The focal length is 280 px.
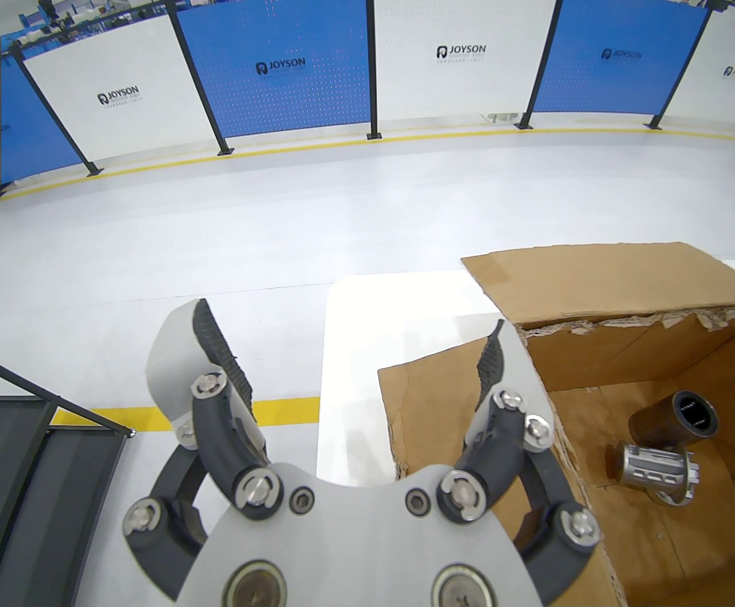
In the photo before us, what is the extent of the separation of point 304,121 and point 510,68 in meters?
1.844

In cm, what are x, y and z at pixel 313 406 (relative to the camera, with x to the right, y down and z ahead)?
(-16.1, 35.8, 102.2)

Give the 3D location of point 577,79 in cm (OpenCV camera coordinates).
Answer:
(200.0, -208.5, 225.7)

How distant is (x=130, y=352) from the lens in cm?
120.0

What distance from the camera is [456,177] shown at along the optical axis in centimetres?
201.5

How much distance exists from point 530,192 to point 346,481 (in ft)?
7.297

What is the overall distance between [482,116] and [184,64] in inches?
102.52

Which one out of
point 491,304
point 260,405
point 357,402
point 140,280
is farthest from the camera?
point 140,280

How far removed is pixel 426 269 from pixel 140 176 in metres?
2.674

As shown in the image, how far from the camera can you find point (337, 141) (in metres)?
2.552

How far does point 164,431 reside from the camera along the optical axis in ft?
3.231

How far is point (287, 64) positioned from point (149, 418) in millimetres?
2636

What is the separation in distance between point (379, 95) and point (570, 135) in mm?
1843

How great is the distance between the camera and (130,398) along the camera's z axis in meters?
1.068

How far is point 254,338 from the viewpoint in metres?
1.222

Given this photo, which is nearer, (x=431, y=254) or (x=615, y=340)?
(x=615, y=340)

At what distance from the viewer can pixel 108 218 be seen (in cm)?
194.2

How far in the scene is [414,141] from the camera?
96.86 inches

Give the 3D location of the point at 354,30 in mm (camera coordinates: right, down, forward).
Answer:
(-16, -2131, 1966)

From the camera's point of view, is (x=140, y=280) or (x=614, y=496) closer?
(x=614, y=496)

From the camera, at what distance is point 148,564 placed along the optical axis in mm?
64

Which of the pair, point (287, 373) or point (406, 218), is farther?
point (406, 218)

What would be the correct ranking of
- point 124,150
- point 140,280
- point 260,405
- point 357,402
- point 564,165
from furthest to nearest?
point 124,150 > point 564,165 > point 140,280 > point 260,405 > point 357,402
